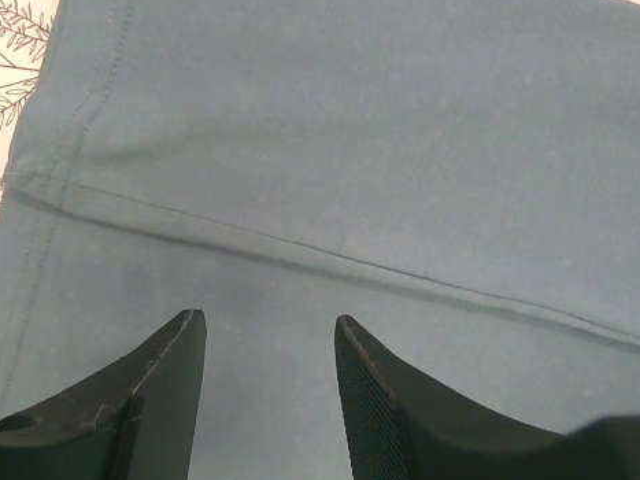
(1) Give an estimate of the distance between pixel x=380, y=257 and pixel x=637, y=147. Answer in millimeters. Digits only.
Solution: 106
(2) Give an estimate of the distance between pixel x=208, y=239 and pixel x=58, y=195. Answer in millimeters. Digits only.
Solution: 63
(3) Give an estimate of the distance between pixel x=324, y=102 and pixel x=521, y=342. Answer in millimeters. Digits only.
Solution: 123
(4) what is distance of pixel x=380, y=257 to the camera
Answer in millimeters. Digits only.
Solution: 214
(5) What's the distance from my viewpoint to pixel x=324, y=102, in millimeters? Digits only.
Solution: 208
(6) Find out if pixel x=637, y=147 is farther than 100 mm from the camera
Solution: yep
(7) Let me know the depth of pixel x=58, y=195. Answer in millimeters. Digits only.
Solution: 205
